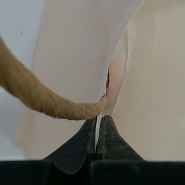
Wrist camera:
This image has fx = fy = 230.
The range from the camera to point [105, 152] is 61 millimeters.
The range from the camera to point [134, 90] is 226 millimeters.
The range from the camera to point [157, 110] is 217 millimeters.
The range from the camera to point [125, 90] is 229 millimeters.
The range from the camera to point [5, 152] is 356 millimeters.
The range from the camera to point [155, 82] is 220 millimeters.
